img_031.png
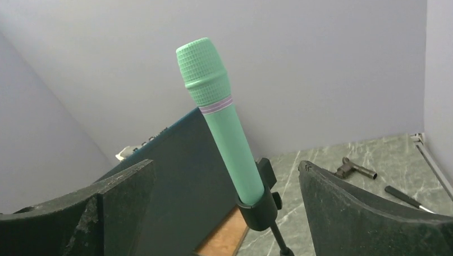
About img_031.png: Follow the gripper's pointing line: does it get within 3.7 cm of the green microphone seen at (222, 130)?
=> No
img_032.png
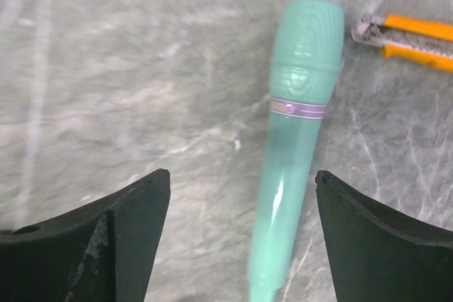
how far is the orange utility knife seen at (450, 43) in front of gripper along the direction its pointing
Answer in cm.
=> 10.1 cm
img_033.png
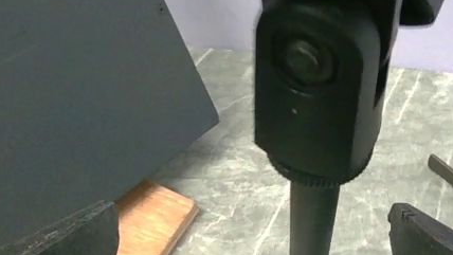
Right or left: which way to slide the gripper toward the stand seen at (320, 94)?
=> Right
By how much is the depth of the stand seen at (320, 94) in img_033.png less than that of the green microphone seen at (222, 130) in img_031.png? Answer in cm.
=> 18.1 cm
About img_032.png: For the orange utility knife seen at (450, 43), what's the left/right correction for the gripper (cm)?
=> 14.3 cm right
